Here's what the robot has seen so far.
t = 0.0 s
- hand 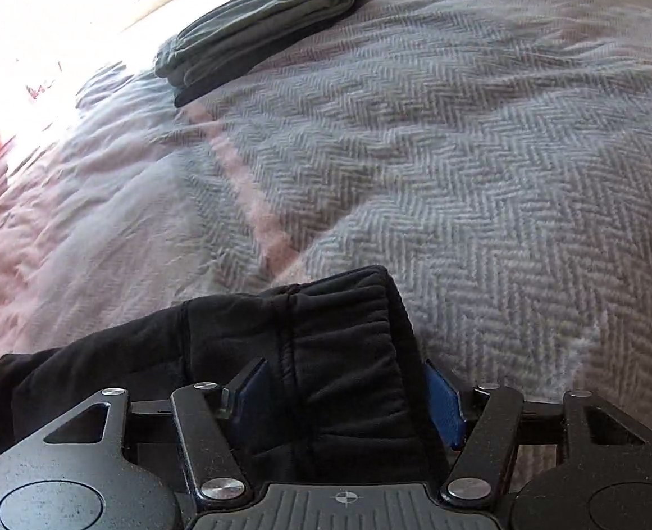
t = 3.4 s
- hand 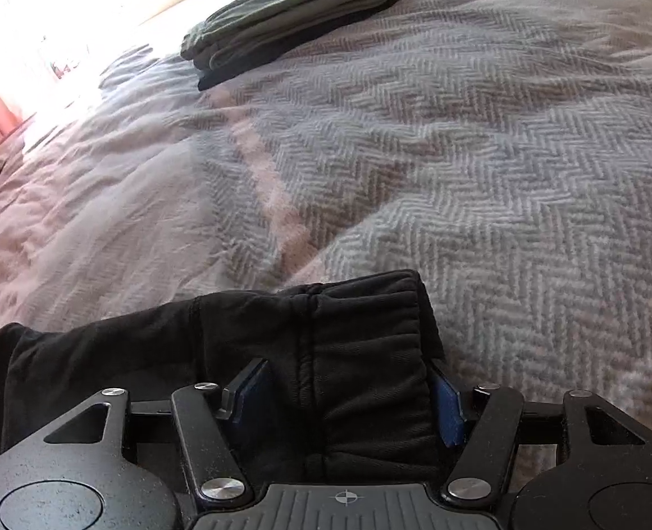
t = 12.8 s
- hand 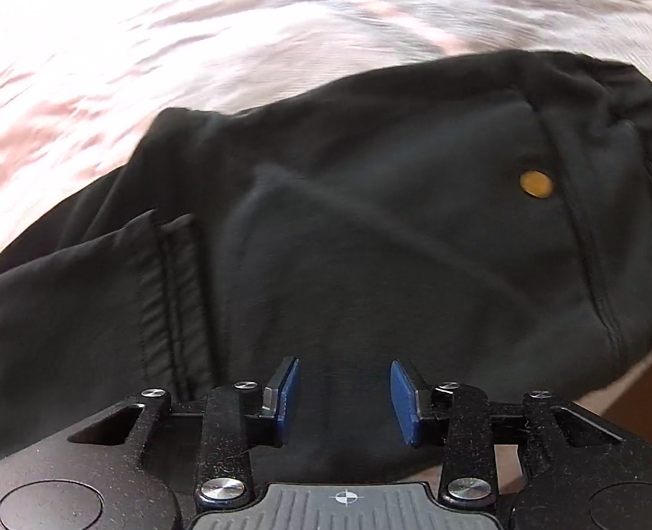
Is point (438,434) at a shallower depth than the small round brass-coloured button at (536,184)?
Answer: yes
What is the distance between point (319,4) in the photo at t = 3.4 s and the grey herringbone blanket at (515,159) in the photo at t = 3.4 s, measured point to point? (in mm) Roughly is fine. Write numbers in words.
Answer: four hundred one millimetres
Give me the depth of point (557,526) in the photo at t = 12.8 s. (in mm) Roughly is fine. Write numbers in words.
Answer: forty-one millimetres
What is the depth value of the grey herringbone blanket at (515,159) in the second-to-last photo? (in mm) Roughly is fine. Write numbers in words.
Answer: two hundred twenty-six millimetres
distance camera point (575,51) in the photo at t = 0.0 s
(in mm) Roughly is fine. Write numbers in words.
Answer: two hundred eighty-six millimetres
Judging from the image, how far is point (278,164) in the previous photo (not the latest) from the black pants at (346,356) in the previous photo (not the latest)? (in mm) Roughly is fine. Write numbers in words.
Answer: two hundred thirty-three millimetres
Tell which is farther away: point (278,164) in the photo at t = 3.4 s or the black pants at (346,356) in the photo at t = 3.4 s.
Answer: point (278,164) in the photo at t = 3.4 s
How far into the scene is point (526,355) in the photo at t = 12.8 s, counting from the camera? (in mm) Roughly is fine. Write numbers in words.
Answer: one hundred sixty millimetres
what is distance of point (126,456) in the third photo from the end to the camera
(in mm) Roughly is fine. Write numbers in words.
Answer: sixty-five millimetres
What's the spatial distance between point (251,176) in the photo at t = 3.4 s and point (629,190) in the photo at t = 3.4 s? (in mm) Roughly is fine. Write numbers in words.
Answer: two hundred seventy-seven millimetres
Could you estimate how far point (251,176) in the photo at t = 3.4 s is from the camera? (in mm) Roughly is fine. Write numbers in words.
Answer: three hundred thirty-six millimetres
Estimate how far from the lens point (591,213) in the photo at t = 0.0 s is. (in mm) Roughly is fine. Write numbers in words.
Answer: one hundred ninety-five millimetres
